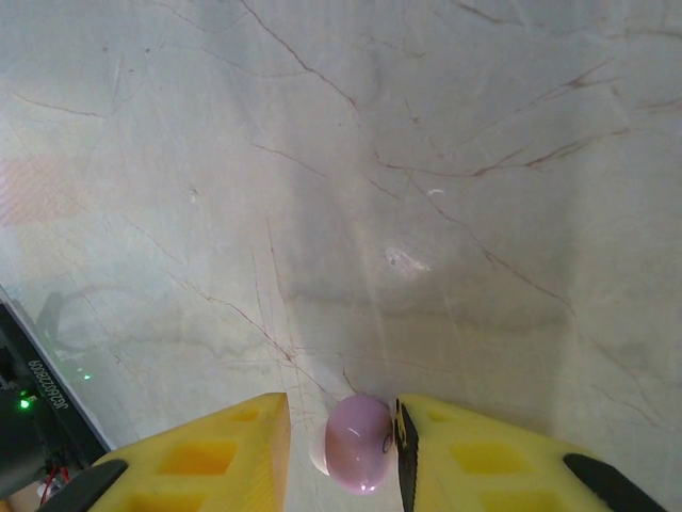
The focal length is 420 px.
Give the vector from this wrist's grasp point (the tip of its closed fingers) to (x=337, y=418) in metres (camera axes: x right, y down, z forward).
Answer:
(-0.001, 0.002, 0.004)

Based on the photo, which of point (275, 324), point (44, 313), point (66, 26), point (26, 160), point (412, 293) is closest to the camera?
point (412, 293)

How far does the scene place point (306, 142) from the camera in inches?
3.63

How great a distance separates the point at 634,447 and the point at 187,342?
5.08 inches

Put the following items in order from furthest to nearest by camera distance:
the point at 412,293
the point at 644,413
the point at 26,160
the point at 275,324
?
the point at 26,160 → the point at 275,324 → the point at 412,293 → the point at 644,413

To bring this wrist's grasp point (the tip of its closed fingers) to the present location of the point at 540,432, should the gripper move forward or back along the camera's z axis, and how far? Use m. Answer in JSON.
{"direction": "back", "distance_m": 0.018}

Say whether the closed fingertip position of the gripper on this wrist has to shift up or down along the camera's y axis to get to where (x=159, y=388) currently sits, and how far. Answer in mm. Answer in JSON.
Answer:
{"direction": "down", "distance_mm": 19}

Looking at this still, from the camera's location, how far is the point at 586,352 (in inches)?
2.63

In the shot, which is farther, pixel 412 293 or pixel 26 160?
pixel 26 160

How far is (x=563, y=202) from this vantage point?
0.209 feet

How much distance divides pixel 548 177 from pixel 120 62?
0.131 meters

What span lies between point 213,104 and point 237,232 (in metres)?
0.034

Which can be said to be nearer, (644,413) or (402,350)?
(644,413)

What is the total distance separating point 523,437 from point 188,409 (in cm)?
13.0

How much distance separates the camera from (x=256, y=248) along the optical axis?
0.111 m

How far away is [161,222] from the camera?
0.139m

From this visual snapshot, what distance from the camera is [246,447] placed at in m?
0.067

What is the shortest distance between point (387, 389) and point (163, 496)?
2.04 inches

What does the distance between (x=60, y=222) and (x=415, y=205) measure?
0.615 ft

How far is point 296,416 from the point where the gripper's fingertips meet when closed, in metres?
0.030

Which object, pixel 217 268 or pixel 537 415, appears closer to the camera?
pixel 537 415

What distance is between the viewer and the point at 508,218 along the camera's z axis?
69 mm

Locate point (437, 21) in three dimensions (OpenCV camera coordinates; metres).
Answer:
(0.017, -0.039, 0.069)

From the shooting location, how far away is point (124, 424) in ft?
0.686

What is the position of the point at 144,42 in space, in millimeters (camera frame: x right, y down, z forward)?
(-56, -63, 121)

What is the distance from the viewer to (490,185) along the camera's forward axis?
0.070m

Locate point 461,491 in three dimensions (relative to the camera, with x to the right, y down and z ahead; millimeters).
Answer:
(17, 31, 55)
